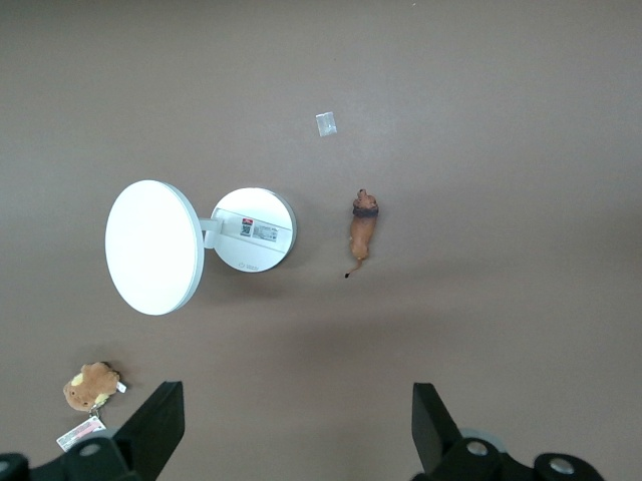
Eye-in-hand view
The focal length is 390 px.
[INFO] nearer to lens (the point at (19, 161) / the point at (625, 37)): The point at (625, 37).
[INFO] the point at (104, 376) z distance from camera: 23.3 inches.
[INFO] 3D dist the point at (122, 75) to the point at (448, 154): 18.6 inches.
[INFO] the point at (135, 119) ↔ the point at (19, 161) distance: 7.7 inches.
